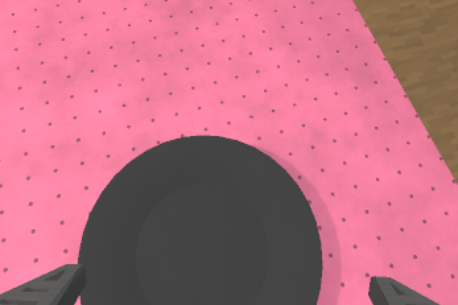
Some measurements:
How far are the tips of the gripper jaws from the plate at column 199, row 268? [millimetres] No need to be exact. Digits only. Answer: 235
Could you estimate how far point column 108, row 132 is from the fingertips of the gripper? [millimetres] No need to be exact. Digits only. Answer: 293
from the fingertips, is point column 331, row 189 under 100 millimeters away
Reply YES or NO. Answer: NO.
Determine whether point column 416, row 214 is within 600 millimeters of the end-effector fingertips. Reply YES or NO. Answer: YES.
